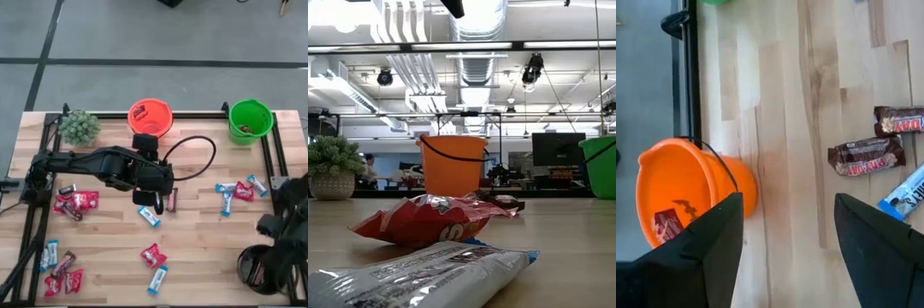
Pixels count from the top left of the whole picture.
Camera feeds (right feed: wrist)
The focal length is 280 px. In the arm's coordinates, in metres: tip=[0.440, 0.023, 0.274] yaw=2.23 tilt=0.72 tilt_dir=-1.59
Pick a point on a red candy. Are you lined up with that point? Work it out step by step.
Red candy: pixel (666, 226)
Where the gripper would land if lowered straight down: (900, 186)
Error right in the picture ≈ -0.318 m
Error up in the picture ≈ -0.065 m
Picture right, in the arm's axes = (cos(yaw), sin(yaw)) = (cos(2.23), sin(2.23)) = (-0.612, 0.790)
Picture up, in the arm's axes = (-sin(yaw), cos(yaw)) = (-0.790, -0.612)
Move = error right * picture right + error up * picture up = -0.318 * (-0.612, 0.790) + (-0.065) * (-0.790, -0.612) = (0.246, -0.211) m
New position = tip + move = (0.440, 0.023) + (0.246, -0.211) = (0.686, -0.188) m
Distance to move = sqrt(0.246^2 + (-0.211)^2) = 0.324 m
Lined up (within 0.02 m)? 0.324 >= 0.02, so no
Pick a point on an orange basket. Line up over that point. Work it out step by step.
Orange basket: pixel (694, 188)
Where the gripper would land if lowered straight down: (900, 186)
Error right in the picture ≈ -0.323 m
Error up in the picture ≈ -0.009 m
Picture right, in the arm's axes = (cos(yaw), sin(yaw)) = (cos(2.23), sin(2.23)) = (-0.612, 0.790)
Picture up, in the arm's axes = (-sin(yaw), cos(yaw)) = (-0.790, -0.612)
Move = error right * picture right + error up * picture up = -0.323 * (-0.612, 0.790) + (-0.009) * (-0.790, -0.612) = (0.205, -0.250) m
New position = tip + move = (0.440, 0.023) + (0.205, -0.250) = (0.645, -0.227) m
Distance to move = sqrt(0.205^2 + (-0.250)^2) = 0.323 m
Lined up before moving (within 0.02 m)? 0.323 >= 0.02, so no
